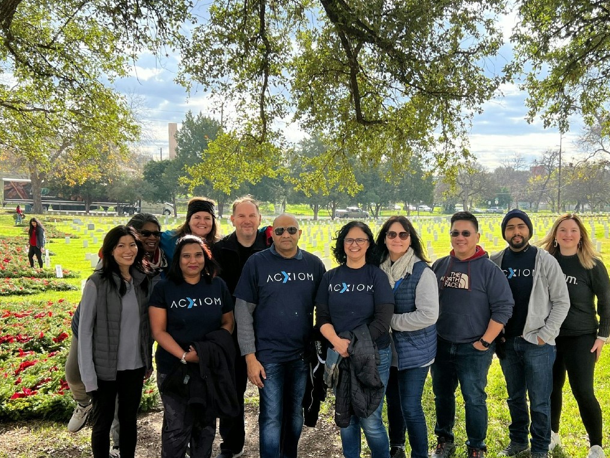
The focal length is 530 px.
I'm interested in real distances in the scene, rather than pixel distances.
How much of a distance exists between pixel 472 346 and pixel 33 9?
29.6ft

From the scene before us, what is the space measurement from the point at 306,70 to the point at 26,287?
10640mm

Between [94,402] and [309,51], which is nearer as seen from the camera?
[94,402]

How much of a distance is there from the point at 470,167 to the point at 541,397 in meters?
5.53

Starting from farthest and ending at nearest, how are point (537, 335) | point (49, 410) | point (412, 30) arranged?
point (412, 30), point (49, 410), point (537, 335)

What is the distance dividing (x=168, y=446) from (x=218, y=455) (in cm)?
93

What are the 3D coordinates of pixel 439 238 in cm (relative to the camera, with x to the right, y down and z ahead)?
(814, 60, 3121)

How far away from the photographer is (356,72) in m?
8.01

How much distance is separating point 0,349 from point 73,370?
14.5ft

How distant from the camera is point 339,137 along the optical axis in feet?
31.5

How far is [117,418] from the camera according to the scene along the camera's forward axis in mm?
4633

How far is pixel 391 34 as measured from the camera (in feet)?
24.9

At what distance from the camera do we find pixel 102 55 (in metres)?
9.31

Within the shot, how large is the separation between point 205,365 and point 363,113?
6.17m

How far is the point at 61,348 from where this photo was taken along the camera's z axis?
322 inches

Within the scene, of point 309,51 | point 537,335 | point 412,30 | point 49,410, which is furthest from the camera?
point 309,51

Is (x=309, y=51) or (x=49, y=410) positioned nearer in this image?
(x=49, y=410)

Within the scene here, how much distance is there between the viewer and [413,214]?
72631 mm

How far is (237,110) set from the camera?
9922mm

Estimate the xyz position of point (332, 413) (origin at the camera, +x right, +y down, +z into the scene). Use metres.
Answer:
(0.32, 2.14, 6.08)

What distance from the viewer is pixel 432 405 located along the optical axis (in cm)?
622

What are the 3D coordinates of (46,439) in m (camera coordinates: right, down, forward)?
(-2.53, 2.08, 5.41)
